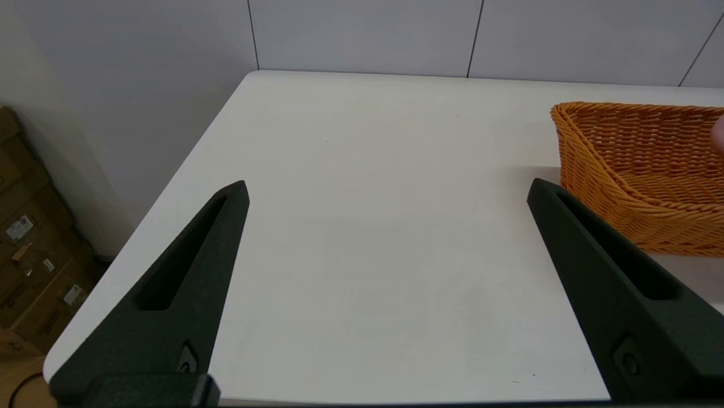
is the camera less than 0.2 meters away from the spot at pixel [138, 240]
no
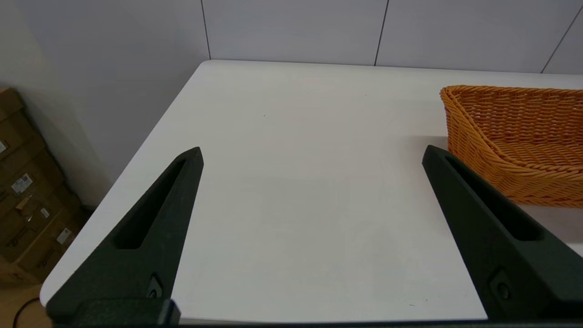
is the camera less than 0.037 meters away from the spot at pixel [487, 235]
no
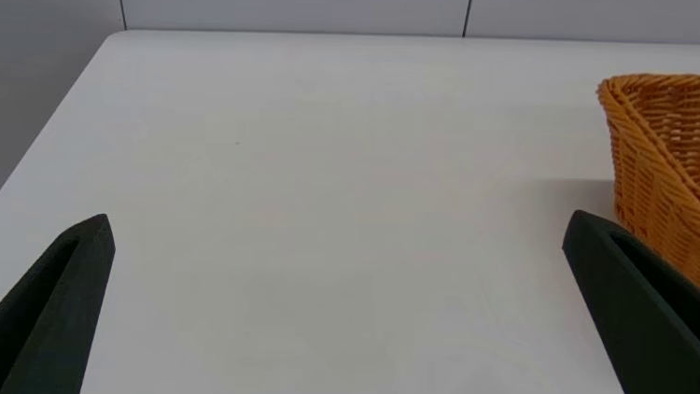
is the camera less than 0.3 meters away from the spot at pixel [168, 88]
no
